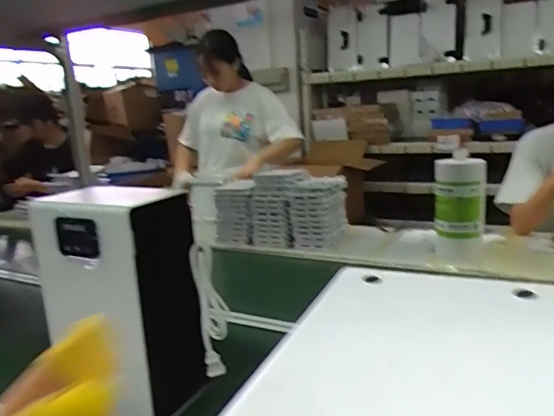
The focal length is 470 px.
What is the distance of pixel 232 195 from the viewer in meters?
1.595

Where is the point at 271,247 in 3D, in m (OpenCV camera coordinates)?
(-0.017, 0.130, 1.529)

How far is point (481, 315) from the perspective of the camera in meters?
0.243

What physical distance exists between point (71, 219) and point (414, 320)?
1.838 feet

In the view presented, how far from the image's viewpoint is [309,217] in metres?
1.455

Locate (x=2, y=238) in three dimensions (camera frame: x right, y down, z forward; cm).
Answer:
(-116.1, 12.9, 198.9)

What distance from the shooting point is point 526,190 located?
4.994ft

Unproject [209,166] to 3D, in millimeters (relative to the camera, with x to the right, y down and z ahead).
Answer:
(-306, -189, 2133)

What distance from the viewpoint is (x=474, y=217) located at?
1270 mm

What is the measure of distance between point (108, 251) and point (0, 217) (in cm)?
203.0

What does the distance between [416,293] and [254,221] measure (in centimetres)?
128.1

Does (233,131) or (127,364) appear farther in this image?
(233,131)

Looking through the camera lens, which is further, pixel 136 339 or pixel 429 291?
pixel 136 339

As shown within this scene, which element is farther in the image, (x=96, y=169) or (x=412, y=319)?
(x=96, y=169)

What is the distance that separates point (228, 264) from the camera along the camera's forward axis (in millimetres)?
1552

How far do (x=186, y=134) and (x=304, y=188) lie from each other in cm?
97.3

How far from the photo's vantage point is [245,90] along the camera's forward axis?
2055 mm

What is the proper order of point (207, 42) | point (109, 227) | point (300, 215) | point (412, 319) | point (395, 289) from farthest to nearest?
point (207, 42), point (300, 215), point (109, 227), point (395, 289), point (412, 319)

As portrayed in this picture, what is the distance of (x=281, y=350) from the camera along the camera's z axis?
0.226 m

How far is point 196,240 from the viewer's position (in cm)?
74.9

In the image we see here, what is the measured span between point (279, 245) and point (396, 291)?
125.7 centimetres

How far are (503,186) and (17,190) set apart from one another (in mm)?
2410

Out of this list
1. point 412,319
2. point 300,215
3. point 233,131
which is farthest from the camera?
point 233,131
